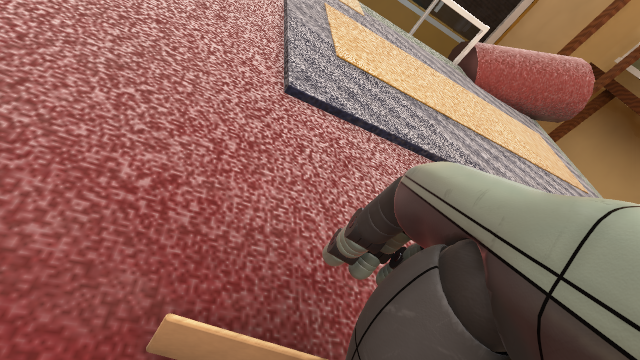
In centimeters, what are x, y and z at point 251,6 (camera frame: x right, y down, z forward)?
(-12.5, -31.6, 61.9)

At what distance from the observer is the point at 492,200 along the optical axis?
0.298 ft

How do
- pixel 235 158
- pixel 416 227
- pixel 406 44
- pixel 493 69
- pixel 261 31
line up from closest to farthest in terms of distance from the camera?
pixel 416 227
pixel 235 158
pixel 261 31
pixel 406 44
pixel 493 69

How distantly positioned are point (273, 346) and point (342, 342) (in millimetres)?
97

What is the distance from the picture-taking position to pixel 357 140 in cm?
50.0

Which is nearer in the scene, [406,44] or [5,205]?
[5,205]

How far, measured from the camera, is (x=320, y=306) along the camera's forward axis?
280mm

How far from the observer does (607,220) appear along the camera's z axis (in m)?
0.065

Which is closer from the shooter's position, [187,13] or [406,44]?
[187,13]

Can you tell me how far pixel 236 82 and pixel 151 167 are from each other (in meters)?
0.191

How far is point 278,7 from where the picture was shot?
691 mm

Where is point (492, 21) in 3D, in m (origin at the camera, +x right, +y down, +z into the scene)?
(1.408, -1.294, 2.774)

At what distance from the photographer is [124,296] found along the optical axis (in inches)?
8.26

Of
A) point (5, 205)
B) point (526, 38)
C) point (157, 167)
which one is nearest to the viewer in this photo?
point (5, 205)

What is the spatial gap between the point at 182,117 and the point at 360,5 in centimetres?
91.3

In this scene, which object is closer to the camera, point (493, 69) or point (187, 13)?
point (187, 13)

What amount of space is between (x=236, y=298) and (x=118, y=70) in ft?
0.831

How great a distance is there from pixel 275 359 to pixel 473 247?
0.153 meters

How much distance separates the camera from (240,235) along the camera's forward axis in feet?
0.931

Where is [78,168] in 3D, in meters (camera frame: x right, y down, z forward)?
(-0.176, -0.008, 0.248)

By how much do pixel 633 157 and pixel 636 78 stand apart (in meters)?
0.679

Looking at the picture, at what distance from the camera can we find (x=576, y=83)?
1.254 m

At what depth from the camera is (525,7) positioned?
8.822 ft
